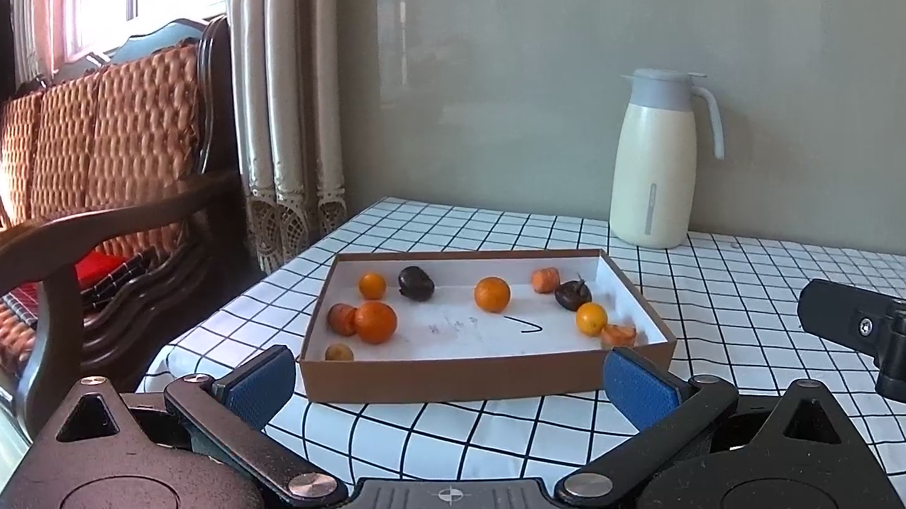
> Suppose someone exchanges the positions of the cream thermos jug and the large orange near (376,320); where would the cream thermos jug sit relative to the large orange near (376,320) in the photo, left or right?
left
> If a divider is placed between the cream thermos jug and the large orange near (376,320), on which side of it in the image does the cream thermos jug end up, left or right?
right
